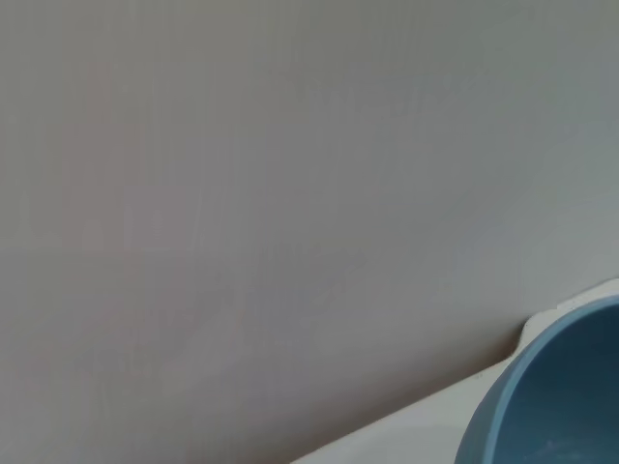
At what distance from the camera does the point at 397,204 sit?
29.8 cm

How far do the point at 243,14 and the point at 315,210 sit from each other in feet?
0.321

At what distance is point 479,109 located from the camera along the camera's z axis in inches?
11.42

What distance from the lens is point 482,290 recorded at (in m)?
0.392

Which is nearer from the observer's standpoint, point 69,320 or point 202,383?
point 69,320

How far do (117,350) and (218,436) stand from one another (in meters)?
0.101

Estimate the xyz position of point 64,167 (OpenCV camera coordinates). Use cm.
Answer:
(-8.1, -2.3, 20.1)

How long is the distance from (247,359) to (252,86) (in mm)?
148

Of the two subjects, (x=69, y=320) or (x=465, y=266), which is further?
(x=465, y=266)

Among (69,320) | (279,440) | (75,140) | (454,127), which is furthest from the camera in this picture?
(279,440)

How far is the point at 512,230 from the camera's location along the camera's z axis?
14.56 inches

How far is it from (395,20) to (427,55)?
0.087ft

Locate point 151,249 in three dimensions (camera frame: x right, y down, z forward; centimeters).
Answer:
(-6.1, 0.6, 23.7)

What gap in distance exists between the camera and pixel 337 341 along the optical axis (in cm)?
33.9

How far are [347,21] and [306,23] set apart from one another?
18 mm

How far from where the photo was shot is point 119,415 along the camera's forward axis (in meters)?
0.280

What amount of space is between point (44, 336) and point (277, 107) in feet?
0.422

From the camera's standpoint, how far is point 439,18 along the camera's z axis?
9.68 inches

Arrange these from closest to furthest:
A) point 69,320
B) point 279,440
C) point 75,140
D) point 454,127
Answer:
point 75,140 < point 69,320 < point 454,127 < point 279,440

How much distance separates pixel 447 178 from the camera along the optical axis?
308 millimetres

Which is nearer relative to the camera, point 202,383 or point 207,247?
point 207,247

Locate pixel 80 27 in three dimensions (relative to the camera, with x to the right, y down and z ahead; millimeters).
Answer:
(-67, -63, 179)

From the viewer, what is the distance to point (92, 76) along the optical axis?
188mm
